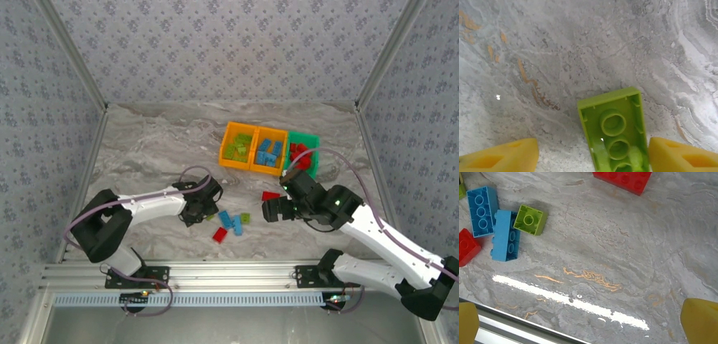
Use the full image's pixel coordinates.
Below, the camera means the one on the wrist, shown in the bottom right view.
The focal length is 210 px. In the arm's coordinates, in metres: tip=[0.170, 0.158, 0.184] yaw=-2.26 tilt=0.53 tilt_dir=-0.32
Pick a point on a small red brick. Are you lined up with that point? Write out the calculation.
Small red brick: pixel (462, 247)
Spot straight below the gripper: (607, 266)
Error right in the image ≈ -0.191 m
Error up in the image ≈ 0.026 m
Image right, in the arm's axes = (cos(yaw), sin(yaw)) = (cos(-2.26), sin(-2.26)) = (-0.636, -0.772)
Image up, in the arm's axes = (-sin(yaw), cos(yaw)) = (0.772, -0.636)
Move = error right × image right + error up × image up = -0.191 × (-0.636, -0.772) + 0.026 × (0.772, -0.636) = (0.142, 0.131) m
Target = tip + move = (0.170, 0.158) + (0.142, 0.131) = (0.312, 0.289) m
Length of the move = √(0.142² + 0.131²) = 0.193 m
Lined up (within 0.02 m)? 0.193 ≥ 0.02, so no
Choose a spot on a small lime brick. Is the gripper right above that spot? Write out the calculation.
Small lime brick: pixel (530, 219)
Spot straight below the gripper: (607, 266)
Error right in the image ≈ -0.096 m
Error up in the image ≈ 0.061 m
Image right, in the arm's axes = (cos(yaw), sin(yaw)) = (cos(-2.26), sin(-2.26)) = (-0.636, -0.772)
Image up, in the arm's axes = (-sin(yaw), cos(yaw)) = (0.772, -0.636)
Move = error right × image right + error up × image up = -0.096 × (-0.636, -0.772) + 0.061 × (0.772, -0.636) = (0.108, 0.035) m
Target = tip + move = (0.170, 0.158) + (0.108, 0.035) = (0.278, 0.193) m
Length of the move = √(0.108² + 0.035²) = 0.114 m
Lined up (within 0.02 m)? 0.114 ≥ 0.02, so no
